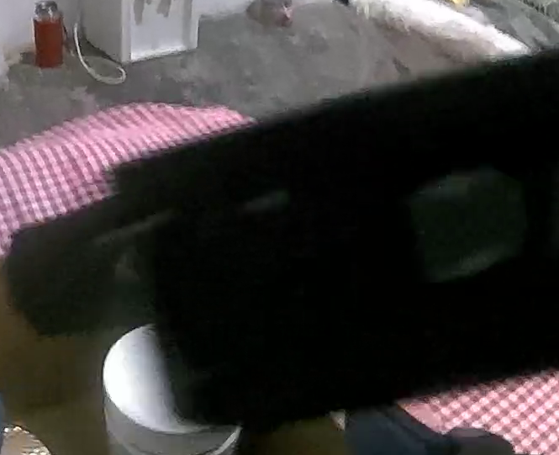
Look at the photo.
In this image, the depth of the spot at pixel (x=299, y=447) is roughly 9.5 in.
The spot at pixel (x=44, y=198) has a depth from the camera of 17.3 in.
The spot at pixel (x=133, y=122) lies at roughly 21.6 in from the camera.
